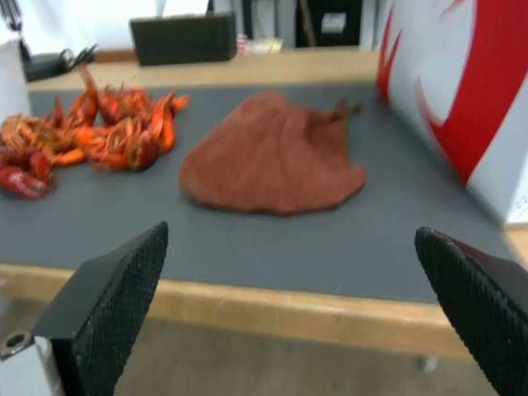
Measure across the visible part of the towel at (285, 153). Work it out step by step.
True size ~ 14.8 cm
Edge pixels: (194, 147), (348, 158)
Size in pixels = sqrt((348 - 194)**2 + (158 - 147)**2) = 154 px
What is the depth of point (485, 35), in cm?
22.3
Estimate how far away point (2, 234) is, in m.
0.255
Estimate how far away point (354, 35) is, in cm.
254.2
